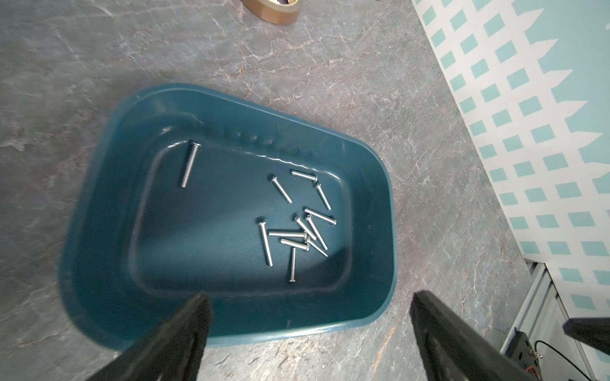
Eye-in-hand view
Q: How far is it, along the gripper's heading, from the fingertips to the single screw near [188, 164]?
A: Something like 4.8 inches.
Q: Does the end effector have to travel left to line up with the single screw near [188, 164]? (yes/no)
A: yes
Q: To get the single screw near [188, 164] straight ahead of the gripper, up or down in its camera view?
A: That's a move up.
